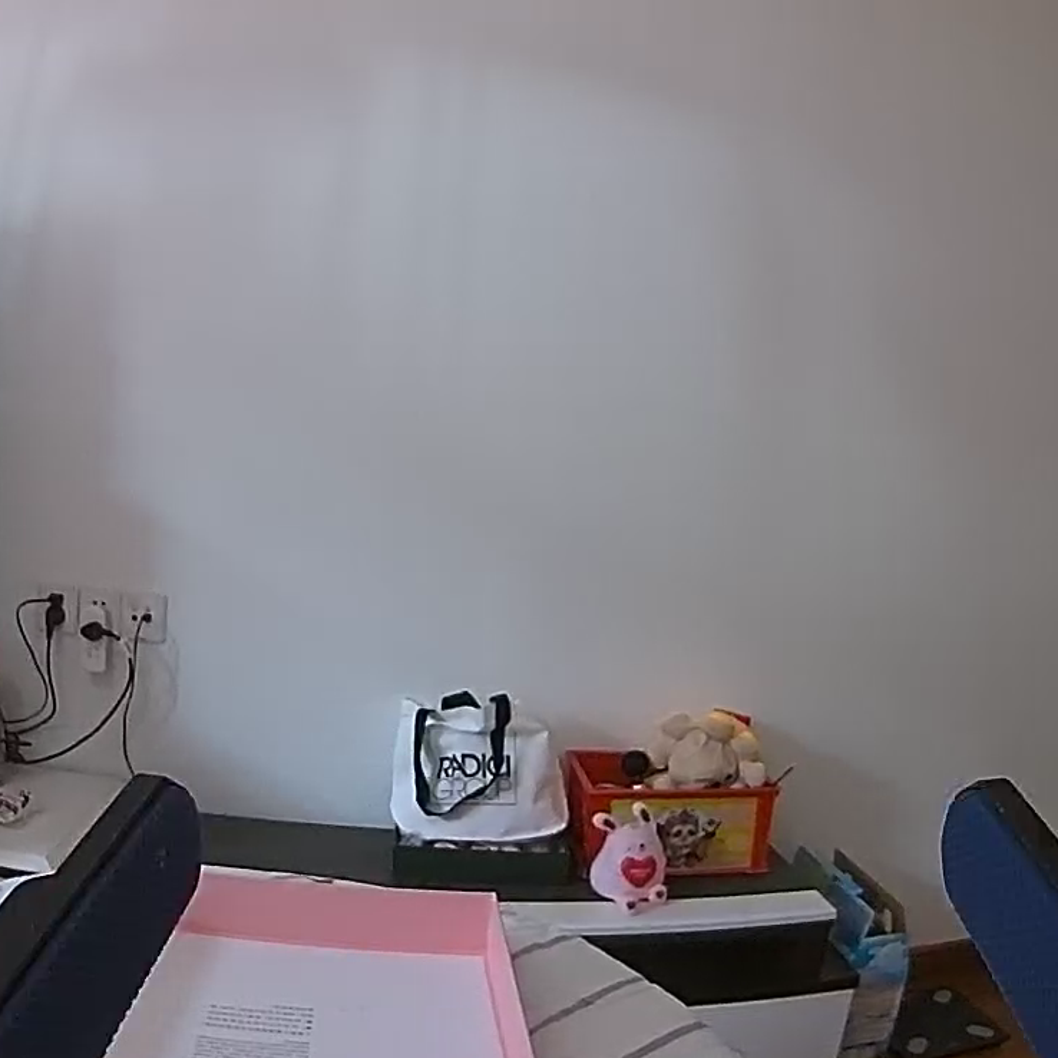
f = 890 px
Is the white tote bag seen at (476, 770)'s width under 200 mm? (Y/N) N
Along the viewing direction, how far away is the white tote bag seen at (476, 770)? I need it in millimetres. Around 1476 mm.
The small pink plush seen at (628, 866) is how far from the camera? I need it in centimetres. It's roughly 136.4 cm from the lens.
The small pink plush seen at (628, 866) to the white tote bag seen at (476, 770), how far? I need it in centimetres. approx 30.9 cm
